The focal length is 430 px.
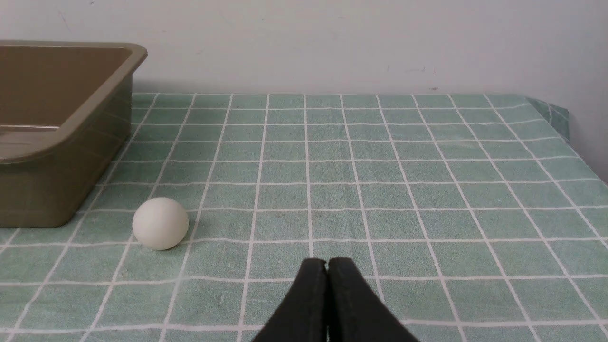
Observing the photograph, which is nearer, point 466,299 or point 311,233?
point 466,299

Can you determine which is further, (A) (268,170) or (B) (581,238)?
(A) (268,170)

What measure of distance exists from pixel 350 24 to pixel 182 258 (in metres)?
0.36

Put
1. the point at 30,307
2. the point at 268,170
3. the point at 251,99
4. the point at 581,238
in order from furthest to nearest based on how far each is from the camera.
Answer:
the point at 251,99, the point at 268,170, the point at 581,238, the point at 30,307

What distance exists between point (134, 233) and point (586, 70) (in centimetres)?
60.0

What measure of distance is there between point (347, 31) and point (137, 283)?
393 millimetres

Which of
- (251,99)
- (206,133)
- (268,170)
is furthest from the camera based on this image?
(251,99)

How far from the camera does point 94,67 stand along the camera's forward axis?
1.506ft

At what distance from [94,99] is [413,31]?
0.38 m

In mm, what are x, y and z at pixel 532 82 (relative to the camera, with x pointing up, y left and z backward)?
(133, -302, -596)

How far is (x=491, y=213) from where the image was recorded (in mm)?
384

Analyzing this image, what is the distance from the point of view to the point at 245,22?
540 mm

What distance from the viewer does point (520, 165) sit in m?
0.45

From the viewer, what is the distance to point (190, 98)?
0.58 metres

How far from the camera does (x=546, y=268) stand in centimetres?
33.1

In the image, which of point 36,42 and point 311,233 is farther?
point 36,42

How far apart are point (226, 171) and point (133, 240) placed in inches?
4.66

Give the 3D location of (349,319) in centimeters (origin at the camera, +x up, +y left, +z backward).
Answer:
(-2.7, -0.7, -8.3)

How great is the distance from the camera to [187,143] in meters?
0.49

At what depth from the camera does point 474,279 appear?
0.32 meters

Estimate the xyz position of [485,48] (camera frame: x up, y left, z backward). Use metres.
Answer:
(0.171, -0.226, -0.568)

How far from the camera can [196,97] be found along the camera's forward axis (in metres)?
0.58

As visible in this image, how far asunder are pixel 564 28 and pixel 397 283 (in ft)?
1.46
